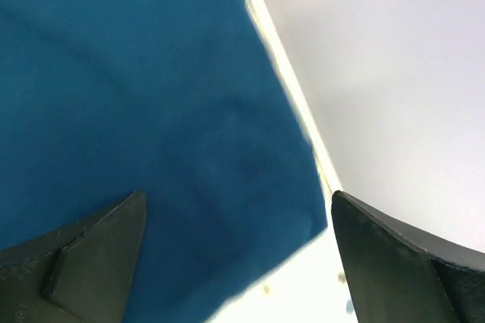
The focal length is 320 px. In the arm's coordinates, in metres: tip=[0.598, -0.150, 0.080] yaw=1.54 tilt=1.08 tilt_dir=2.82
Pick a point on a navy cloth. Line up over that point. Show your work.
Navy cloth: at (124, 77)
Going straight down, the gripper lands at: (205, 200)
Error right in the image ≈ -0.048 m
Error up in the image ≈ 0.062 m
Image right, in the arm's axes = (cos(yaw), sin(yaw)) = (cos(1.54), sin(1.54)) = (0.031, 1.000)
Image up, in the arm's axes = (-sin(yaw), cos(yaw)) = (-1.000, 0.031)
Move = error right × image right + error up × image up = -0.048 × (0.031, 1.000) + 0.062 × (-1.000, 0.031) = (-0.063, -0.046) m
Goal = tip + move = (0.598, -0.150) + (-0.063, -0.046) = (0.535, -0.196) m
Distance to move = √((-0.063)² + (-0.046)²) = 0.078 m
Already lined up (within 0.02 m)? 0.078 ≥ 0.02, so no
